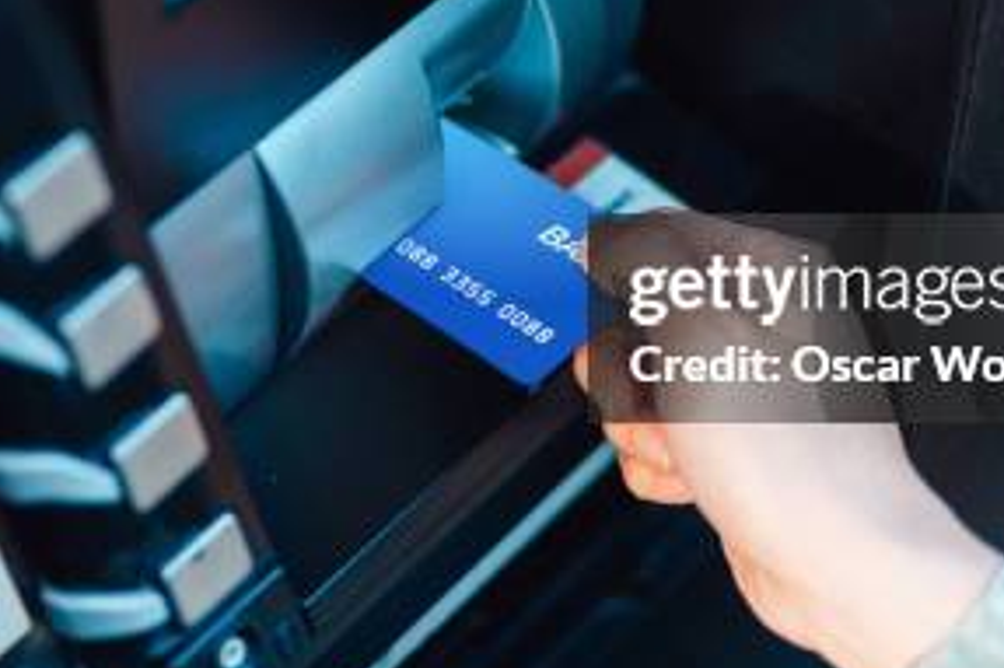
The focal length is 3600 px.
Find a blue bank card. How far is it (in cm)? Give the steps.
Location: (495, 260)
Edges: (442, 124), (543, 379)
Apparent span = √((543 − 442)² + (379 − 124)²) = 274 px
Real span ≈ 7.4 cm
Depth = focal length × real span / apparent span = 3600 × 7.4 / 274 = 97.2 cm
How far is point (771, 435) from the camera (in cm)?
95.8
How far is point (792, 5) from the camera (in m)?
0.96
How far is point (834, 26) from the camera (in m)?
0.96
